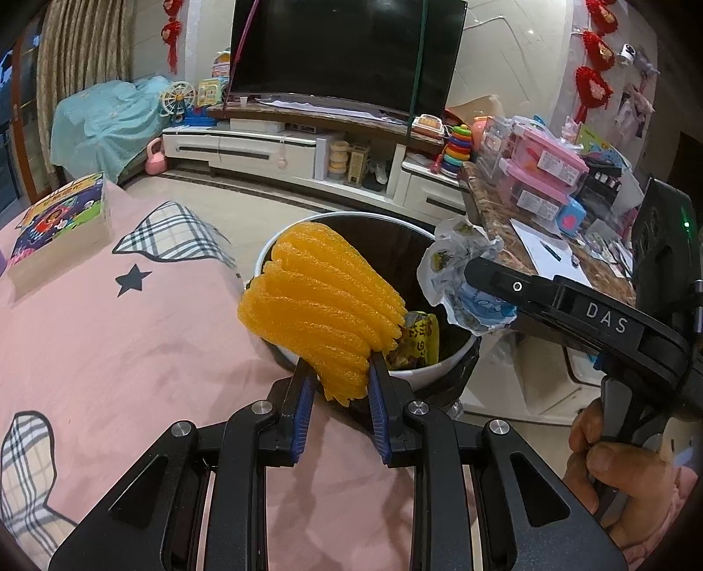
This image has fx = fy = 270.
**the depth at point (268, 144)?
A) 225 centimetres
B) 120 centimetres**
B

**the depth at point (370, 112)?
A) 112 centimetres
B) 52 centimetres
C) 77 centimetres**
A

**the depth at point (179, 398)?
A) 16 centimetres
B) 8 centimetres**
A

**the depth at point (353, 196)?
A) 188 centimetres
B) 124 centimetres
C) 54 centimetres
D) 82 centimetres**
B

